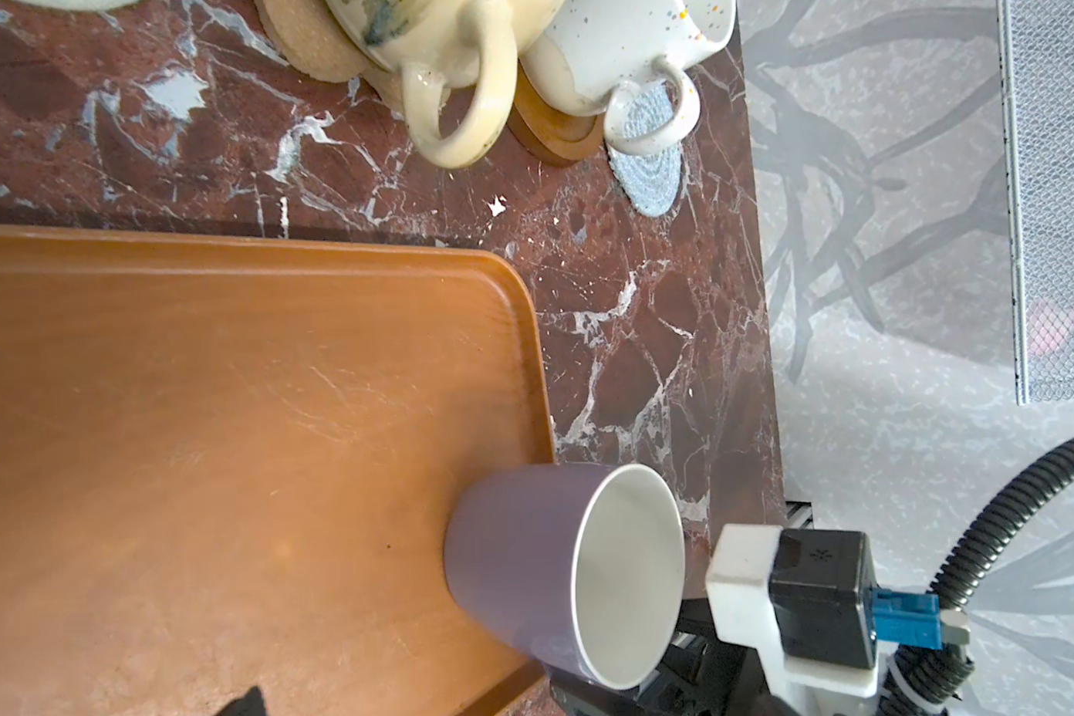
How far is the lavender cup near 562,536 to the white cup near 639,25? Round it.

about 0.23 m

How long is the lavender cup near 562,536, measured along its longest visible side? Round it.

about 0.11 m

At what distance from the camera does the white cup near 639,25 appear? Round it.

about 0.25 m

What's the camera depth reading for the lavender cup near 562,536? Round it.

about 0.20 m

